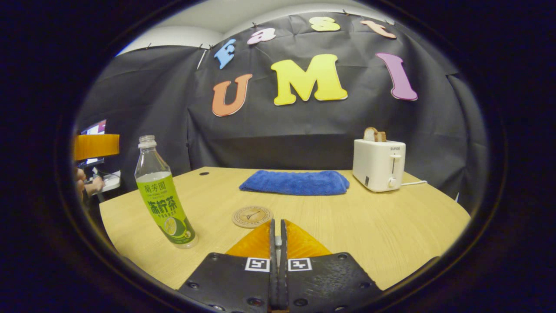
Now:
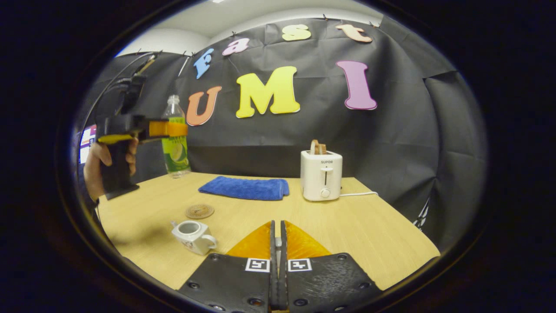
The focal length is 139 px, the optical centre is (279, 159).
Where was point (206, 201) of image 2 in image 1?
[256, 200]
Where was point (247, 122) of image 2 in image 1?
[288, 110]
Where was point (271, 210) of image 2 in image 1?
[341, 205]
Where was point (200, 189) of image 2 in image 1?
[241, 187]
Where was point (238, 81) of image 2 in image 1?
[272, 67]
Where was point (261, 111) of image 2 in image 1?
[304, 98]
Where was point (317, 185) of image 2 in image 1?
[385, 174]
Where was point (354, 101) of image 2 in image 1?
[398, 91]
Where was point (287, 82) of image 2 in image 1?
[330, 69]
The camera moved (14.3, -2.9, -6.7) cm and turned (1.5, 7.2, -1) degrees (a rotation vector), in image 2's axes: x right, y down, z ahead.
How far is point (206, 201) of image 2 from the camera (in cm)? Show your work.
In image 1: (256, 200)
Lens distortion: too large to triangulate
Depth ≈ 42.0 cm
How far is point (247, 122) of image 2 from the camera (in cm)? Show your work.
In image 1: (288, 110)
Lens distortion: too large to triangulate
Depth ≈ 69.1 cm
